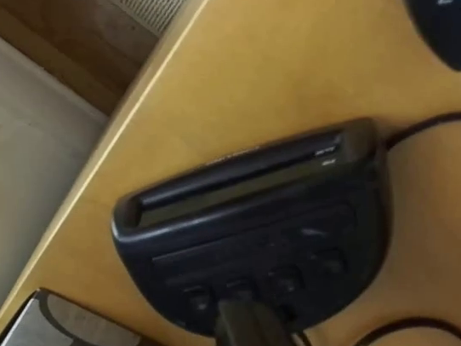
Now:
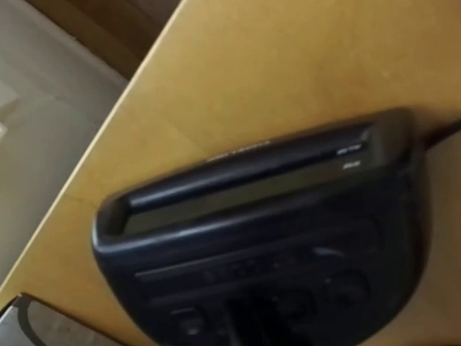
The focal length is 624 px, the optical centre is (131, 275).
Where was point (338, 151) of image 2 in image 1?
[317, 152]
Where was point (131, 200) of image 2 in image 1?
[142, 199]
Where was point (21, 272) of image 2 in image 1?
[38, 269]
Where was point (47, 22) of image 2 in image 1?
[17, 52]
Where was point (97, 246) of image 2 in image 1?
[117, 237]
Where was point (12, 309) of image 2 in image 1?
[33, 301]
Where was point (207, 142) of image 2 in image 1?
[204, 150]
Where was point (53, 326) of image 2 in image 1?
[70, 315]
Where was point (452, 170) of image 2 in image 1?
[407, 168]
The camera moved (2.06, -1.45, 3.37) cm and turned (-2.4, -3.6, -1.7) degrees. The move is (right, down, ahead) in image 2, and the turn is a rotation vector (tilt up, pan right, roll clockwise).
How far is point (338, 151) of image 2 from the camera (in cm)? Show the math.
Same point in image 1: (317, 152)
Lens distortion: small
Corrected for the turn = (317, 152) rotated by (2.4, 3.6, 1.7) degrees = (367, 128)
Disparity in x = 367 − 338 = 29 px
Pixels from centre = 367 − 131 = 236 px
Depth = (focal length × move right − pixels from centre × move ahead) / disparity = (624 × 2.06 − 236 × 3.37) / 29 = (1285.44 − 795.32) / 29 = 490.12 / 29 = 16.9 cm
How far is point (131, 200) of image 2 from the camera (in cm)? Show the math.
Same point in image 1: (142, 199)
Lens distortion: small
Corrected for the turn = (142, 199) rotated by (2.4, 3.6, 1.7) degrees = (184, 173)
Disparity in x = 184 − 131 = 53 px
Pixels from centre = 184 − 131 = 53 px
Depth = (focal length × move right − pixels from centre × move ahead) / disparity = (624 × 2.06 − 53 × 3.37) / 53 = (1285.44 − 178.61) / 53 = 1106.83 / 53 = 20.9 cm
